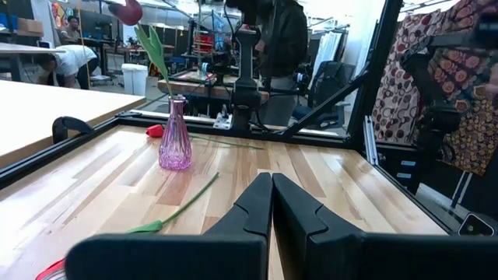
[request] Splitting the image down the middle and listing items per half, on which half's list, right or left, does the green leaf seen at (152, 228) not appear?
[reply] right
[request] A stop to keep the pink vase from being dragged toward the gripper should go on which side of the pink vase, left or right, in the camera's view?
[reply] right
[request] If the photo is revealed on screen with an upward wipe, which of the green leaf or the pink vase shows up first?
[reply] the green leaf
